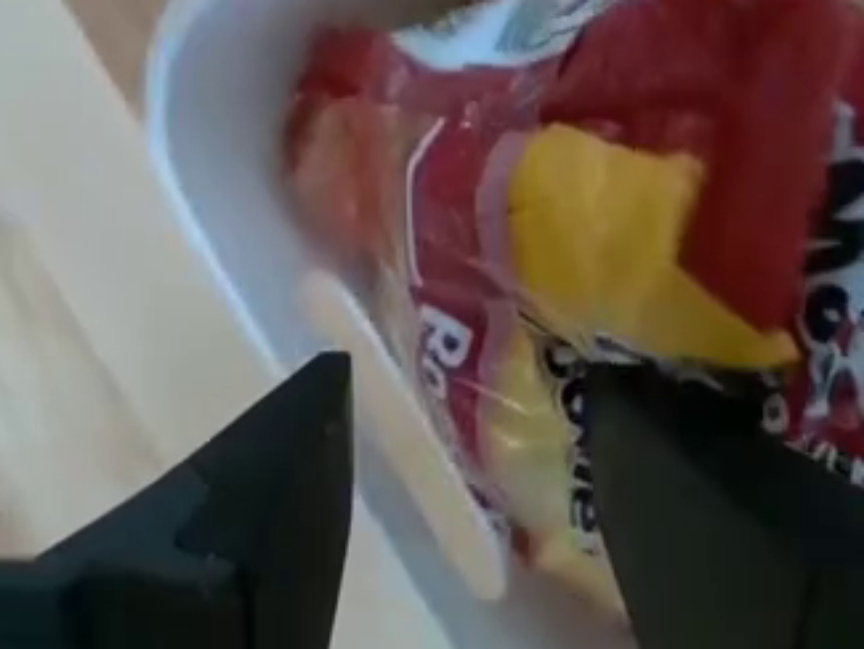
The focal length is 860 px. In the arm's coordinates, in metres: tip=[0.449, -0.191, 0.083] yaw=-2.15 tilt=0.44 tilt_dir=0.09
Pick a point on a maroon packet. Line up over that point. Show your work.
Maroon packet: pixel (673, 293)
Where the gripper would land: (472, 390)
Error right in the image ~ 0.023 m
Error up in the image ~ 0.015 m
Image right, in the arm's axes = (cos(yaw), sin(yaw)) = (cos(-2.15), sin(-2.15)) = (-0.547, -0.837)
Image up, in the arm's axes = (-sin(yaw), cos(yaw)) = (0.837, -0.547)
Move = error right * image right + error up * image up = 0.023 * (-0.547, -0.837) + 0.015 * (0.837, -0.547) = (0.000, -0.027) m
New position = tip + move = (0.449, -0.191) + (0.000, -0.027) = (0.449, -0.218) m
Length of the move = sqrt(0.000**2 + (-0.027)**2) = 0.027 m
Already lined up (within 0.02 m)? 0.027 >= 0.02, so no
